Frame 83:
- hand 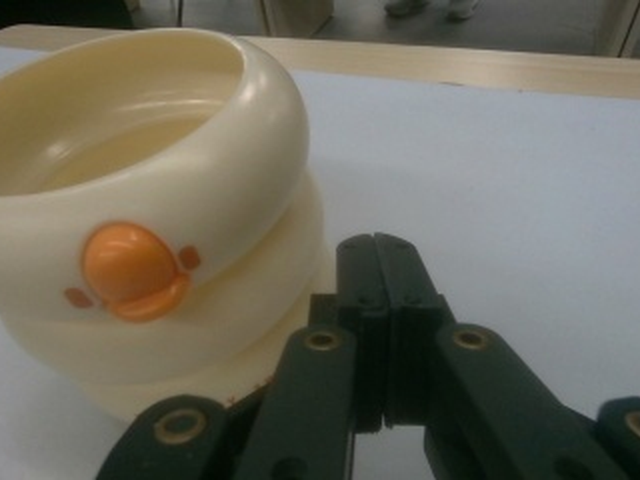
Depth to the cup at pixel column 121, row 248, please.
Roughly 7.1 centimeters.
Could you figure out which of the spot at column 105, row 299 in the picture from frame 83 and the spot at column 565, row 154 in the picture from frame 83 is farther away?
The spot at column 565, row 154 in the picture from frame 83.
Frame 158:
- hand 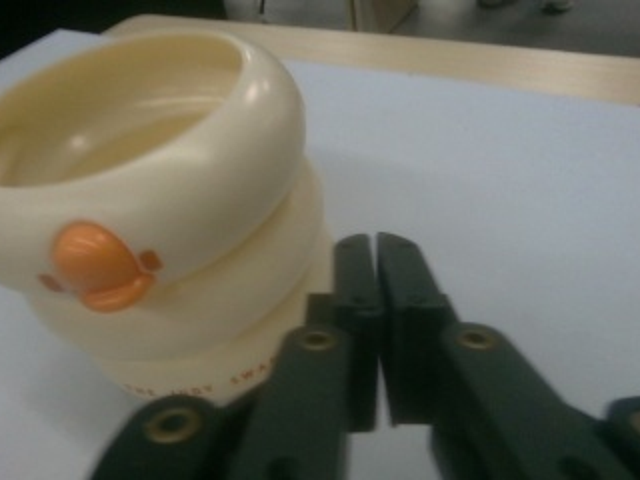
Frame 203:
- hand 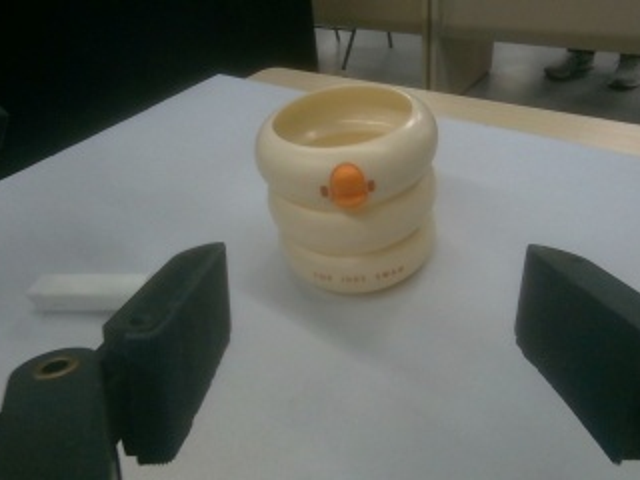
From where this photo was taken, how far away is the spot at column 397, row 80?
Roughly 206.0 centimeters.
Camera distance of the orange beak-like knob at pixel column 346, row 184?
Roughly 20.9 centimeters.
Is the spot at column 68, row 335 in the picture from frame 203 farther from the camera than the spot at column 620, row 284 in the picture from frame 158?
Yes.
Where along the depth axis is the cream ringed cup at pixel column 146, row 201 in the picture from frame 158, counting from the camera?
Roughly 9.5 centimeters.
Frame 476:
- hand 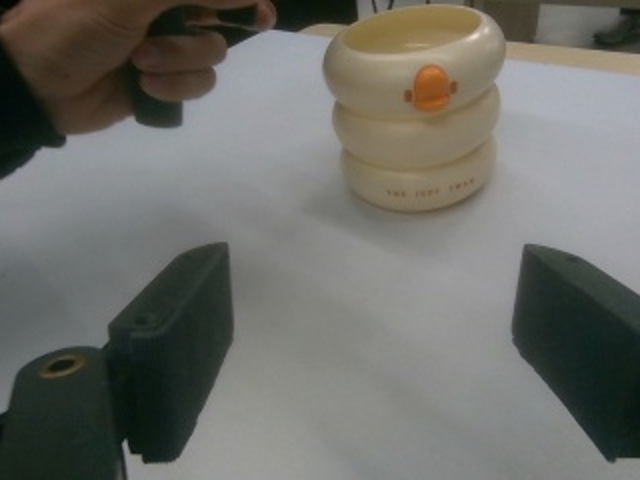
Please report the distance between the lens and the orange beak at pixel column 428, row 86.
Roughly 21.4 centimeters.
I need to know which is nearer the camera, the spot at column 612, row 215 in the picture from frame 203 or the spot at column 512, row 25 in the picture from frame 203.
The spot at column 612, row 215 in the picture from frame 203.
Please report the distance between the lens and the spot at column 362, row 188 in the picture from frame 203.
Roughly 21.1 centimeters.
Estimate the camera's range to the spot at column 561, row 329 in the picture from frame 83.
Roughly 16.4 centimeters.
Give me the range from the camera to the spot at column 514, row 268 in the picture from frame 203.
Roughly 27.2 centimeters.
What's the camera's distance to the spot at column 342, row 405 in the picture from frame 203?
Roughly 22.0 centimeters.
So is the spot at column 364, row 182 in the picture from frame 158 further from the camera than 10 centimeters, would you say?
Yes.
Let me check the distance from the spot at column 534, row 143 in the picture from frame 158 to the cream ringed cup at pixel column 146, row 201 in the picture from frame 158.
Roughly 21.3 centimeters.
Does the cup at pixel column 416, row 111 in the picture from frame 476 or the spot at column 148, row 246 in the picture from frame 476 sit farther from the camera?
The spot at column 148, row 246 in the picture from frame 476.
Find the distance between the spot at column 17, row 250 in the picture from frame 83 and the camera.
Roughly 7.3 centimeters.
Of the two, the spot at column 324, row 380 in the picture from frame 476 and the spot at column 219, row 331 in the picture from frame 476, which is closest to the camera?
The spot at column 219, row 331 in the picture from frame 476.
